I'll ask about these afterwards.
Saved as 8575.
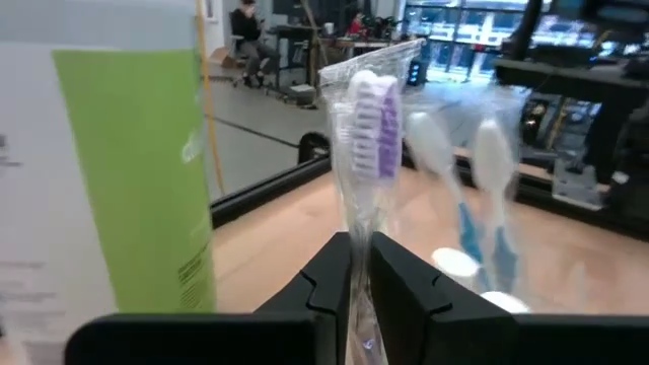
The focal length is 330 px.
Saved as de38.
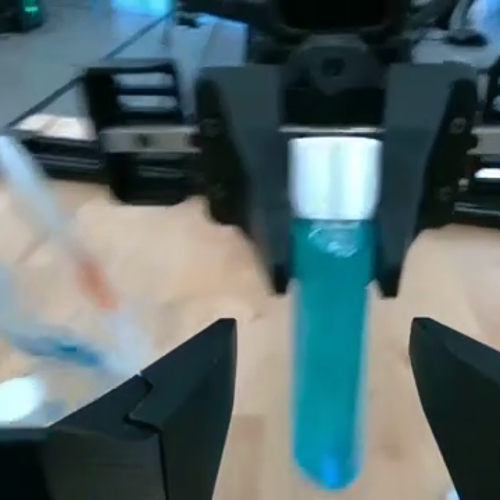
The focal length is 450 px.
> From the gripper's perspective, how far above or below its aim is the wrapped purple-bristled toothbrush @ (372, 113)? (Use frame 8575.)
42mm up
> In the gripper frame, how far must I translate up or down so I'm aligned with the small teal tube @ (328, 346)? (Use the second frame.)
4mm down
